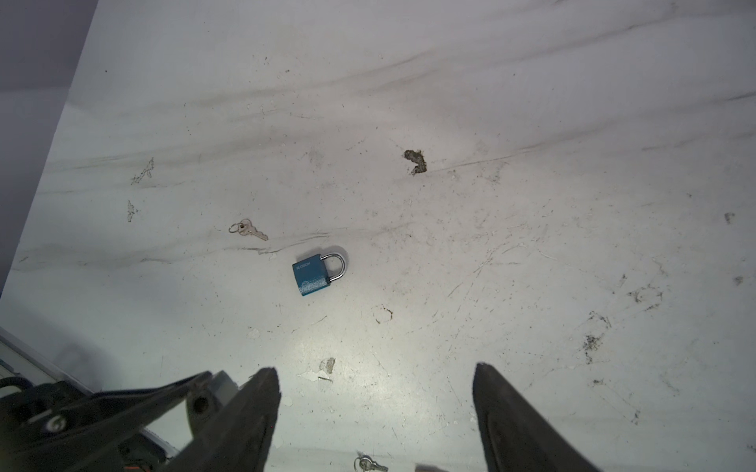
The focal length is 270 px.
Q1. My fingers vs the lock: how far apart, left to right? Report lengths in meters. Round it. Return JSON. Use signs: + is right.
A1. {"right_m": -0.07}

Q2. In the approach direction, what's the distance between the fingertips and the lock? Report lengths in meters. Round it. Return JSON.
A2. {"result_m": 0.19}

